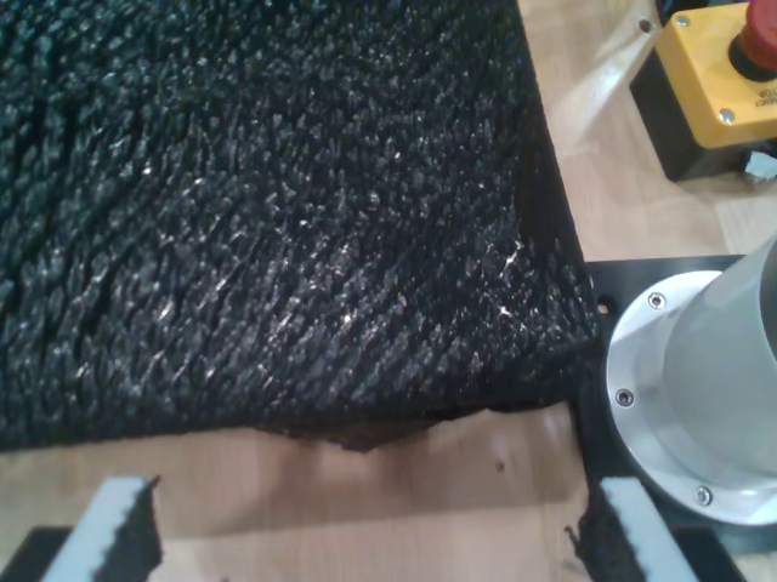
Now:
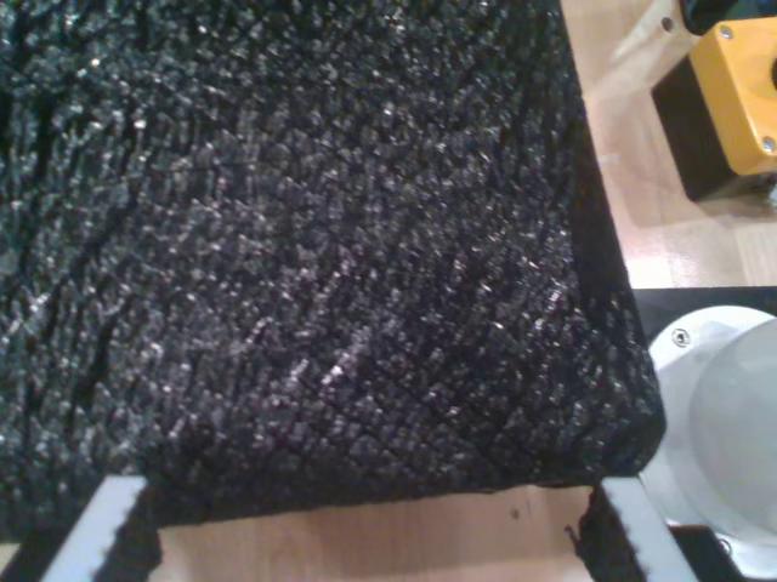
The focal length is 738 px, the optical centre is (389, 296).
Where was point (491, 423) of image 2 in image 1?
[437, 347]
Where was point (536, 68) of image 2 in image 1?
[490, 57]
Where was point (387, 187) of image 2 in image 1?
[351, 156]
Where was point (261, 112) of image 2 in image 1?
[246, 103]
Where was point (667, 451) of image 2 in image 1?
[642, 409]
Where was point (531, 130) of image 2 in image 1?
[482, 107]
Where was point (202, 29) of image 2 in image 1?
[199, 43]
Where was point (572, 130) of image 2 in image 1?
[521, 106]
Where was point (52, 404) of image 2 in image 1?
[65, 332]
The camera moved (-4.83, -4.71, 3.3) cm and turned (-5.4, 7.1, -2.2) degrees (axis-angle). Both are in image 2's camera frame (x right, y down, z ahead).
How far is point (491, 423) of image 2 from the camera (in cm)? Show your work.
In image 1: (437, 347)
Lens distortion: small
With the camera's turn undone = (437, 347) rotated by (5.4, -7.1, 2.2) degrees = (345, 277)
Disparity in x = 345 - 491 = -146 px
Pixels from centre = 345 - 389 = -44 px
Depth = (focal length × move right - pixels from centre × move ahead) / disparity = (738 × (-4.83) - (-44) × 3.3) / (-146) = (-3564.54 - (-145.2)) / (-146) = -3419.34 / (-146) = 23.4 cm
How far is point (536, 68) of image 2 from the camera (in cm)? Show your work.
In image 1: (490, 57)
Lens distortion: small
With the camera's turn undone = (490, 57) rotated by (5.4, -7.1, 2.2) degrees = (410, -17)
Disparity in x = 410 - 536 = -126 px
Pixels from centre = 410 - 389 = 21 px
Depth = (focal length × move right - pixels from centre × move ahead) / disparity = (738 × (-4.83) - 21 × 3.3) / (-126) = (-3564.54 - 69.3) / (-126) = -3633.84 / (-126) = 28.8 cm
